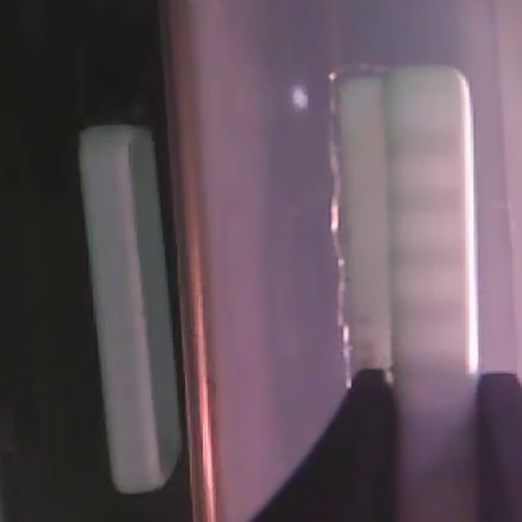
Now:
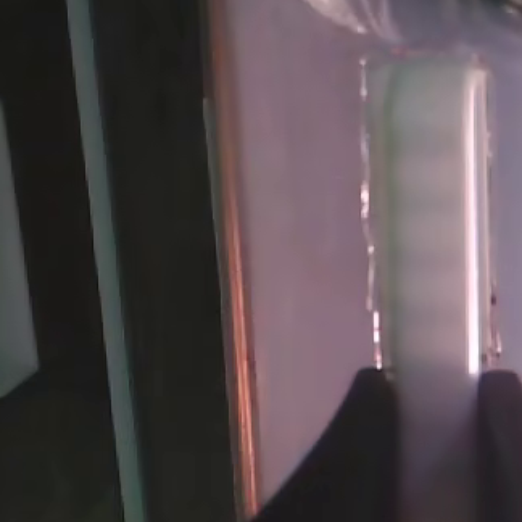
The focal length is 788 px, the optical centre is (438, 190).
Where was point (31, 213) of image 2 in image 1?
out of view
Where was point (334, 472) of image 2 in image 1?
on the gripper
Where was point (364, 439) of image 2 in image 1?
on the gripper
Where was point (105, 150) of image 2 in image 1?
out of view
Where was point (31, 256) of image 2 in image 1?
out of view
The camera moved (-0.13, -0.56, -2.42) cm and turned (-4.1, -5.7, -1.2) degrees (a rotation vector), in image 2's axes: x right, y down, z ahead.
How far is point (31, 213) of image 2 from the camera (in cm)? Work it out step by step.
In image 1: out of view, so can't triangulate
Depth by eye ≈ 26.8 cm
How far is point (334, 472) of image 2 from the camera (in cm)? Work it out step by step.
In image 1: it moves with the camera, so can't triangulate
Depth by eye ≈ 8.5 cm
